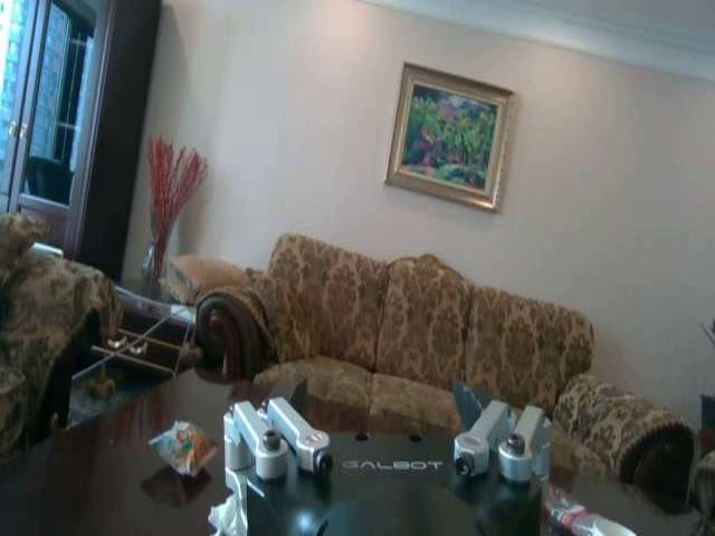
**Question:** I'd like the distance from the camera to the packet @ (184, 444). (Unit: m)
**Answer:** About 0.658 meters from the camera.

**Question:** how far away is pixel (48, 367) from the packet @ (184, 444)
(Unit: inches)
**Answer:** The distance is about 29.7 inches.

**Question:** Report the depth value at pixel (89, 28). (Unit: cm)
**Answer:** Roughly 228.4 centimeters.

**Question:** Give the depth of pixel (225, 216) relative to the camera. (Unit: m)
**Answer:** Maybe 2.618 meters.

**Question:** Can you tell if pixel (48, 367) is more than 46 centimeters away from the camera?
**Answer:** yes

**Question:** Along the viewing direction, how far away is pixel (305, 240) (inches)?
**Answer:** Roughly 91.2 inches from the viewpoint.

